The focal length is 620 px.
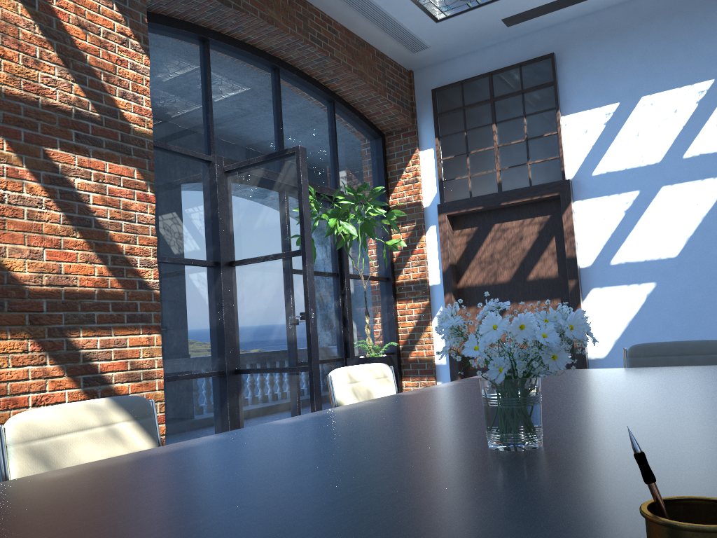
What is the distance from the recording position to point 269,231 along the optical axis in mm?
4629

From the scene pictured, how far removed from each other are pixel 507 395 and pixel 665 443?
12.2 inches

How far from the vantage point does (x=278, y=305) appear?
457 cm

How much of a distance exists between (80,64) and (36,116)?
451 millimetres

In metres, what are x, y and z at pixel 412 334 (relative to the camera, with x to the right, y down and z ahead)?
(0.59, 0.45, 6.84)

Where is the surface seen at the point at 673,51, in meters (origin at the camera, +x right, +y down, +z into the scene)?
(2.81, -2.17, 5.55)

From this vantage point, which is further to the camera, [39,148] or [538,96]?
[538,96]

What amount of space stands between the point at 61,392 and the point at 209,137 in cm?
243

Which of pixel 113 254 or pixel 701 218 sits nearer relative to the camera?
pixel 113 254

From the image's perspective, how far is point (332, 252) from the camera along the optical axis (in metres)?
6.15

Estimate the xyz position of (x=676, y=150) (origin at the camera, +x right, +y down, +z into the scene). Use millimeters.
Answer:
(2827, -1274, 5512)

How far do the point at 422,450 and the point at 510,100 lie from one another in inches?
225

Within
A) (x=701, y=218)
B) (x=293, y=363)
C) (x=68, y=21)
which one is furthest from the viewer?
(x=701, y=218)

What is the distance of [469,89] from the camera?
6.55m

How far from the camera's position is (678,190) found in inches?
216

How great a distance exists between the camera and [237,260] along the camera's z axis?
480cm

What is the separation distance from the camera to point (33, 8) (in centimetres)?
323

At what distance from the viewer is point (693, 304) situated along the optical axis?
5.41 m

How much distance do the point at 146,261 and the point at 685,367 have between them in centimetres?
294

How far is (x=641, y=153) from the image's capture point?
5.67m

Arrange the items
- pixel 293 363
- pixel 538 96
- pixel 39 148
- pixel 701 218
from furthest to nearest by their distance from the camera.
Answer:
pixel 538 96 → pixel 701 218 → pixel 293 363 → pixel 39 148

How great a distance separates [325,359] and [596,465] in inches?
192

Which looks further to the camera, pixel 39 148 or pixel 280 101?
pixel 280 101
